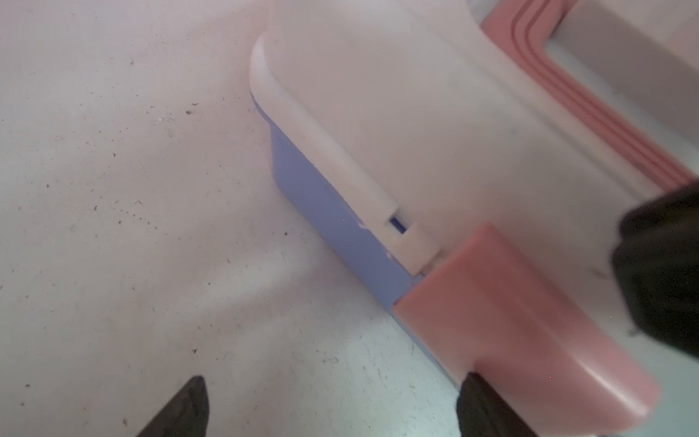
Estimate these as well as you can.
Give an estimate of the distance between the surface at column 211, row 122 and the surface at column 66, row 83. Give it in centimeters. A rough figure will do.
9 centimeters
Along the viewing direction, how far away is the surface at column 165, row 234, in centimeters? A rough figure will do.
18 centimeters
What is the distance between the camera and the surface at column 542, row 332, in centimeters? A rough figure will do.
8 centimeters
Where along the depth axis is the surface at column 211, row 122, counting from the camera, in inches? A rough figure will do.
8 inches
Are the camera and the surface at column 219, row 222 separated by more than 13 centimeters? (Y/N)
Y
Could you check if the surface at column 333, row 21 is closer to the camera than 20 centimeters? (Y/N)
Y
